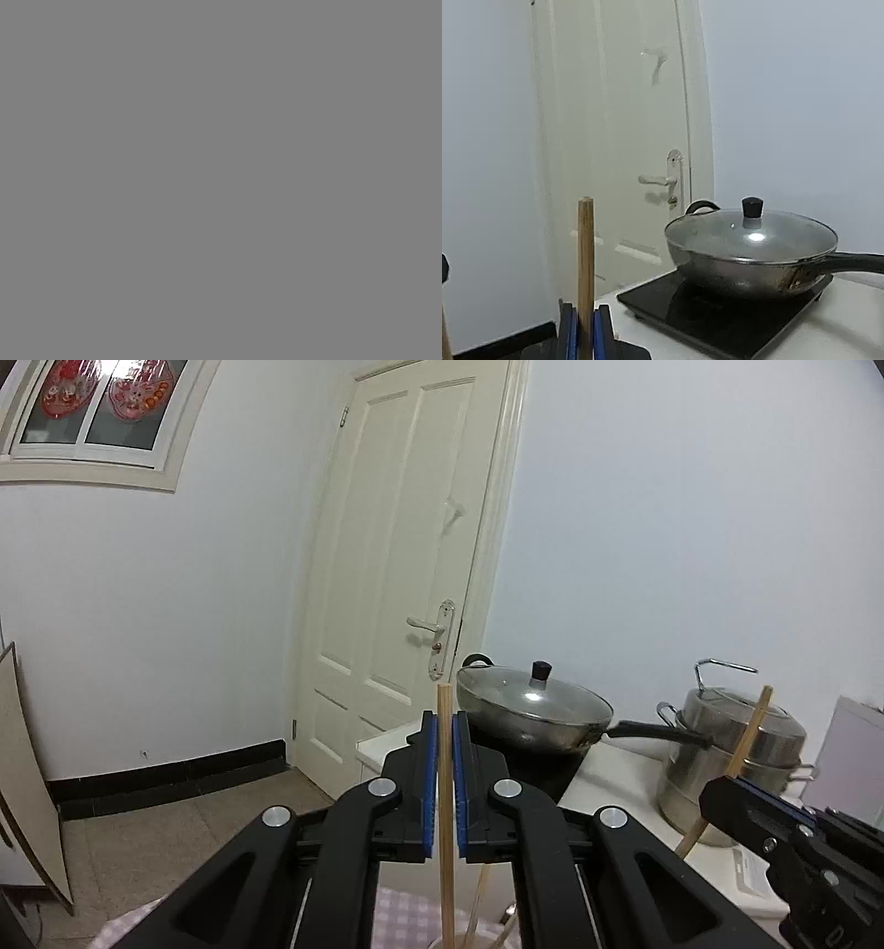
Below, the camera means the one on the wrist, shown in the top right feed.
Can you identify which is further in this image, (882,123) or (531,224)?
(531,224)

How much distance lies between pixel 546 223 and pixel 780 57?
1.314 metres

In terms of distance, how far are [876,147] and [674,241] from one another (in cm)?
47.5

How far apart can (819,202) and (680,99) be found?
1.545ft

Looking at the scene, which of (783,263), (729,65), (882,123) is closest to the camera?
(783,263)

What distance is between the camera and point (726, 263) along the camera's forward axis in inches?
20.27

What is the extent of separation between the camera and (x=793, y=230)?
0.651 metres

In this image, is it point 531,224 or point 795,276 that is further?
point 531,224

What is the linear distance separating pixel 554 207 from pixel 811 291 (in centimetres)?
126.3

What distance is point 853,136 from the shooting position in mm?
710

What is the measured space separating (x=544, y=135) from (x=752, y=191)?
1043mm

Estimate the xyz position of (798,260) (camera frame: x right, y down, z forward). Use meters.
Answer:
(0.198, 0.106, 0.491)

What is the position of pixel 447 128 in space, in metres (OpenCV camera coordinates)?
(-0.893, -0.242, 1.343)

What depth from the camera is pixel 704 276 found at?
0.563 m

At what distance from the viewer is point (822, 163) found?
772mm

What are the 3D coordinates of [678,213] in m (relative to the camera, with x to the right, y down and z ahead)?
(0.048, 0.098, 1.078)

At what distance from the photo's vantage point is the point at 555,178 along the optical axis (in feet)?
5.152

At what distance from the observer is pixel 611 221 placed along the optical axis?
133.5 centimetres

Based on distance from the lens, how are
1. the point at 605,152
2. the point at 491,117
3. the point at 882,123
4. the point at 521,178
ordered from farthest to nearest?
the point at 521,178, the point at 491,117, the point at 605,152, the point at 882,123

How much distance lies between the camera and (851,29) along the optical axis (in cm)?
66.8

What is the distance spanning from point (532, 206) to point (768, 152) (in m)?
1.190

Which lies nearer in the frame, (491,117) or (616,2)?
(616,2)

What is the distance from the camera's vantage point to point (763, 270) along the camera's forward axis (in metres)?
0.497
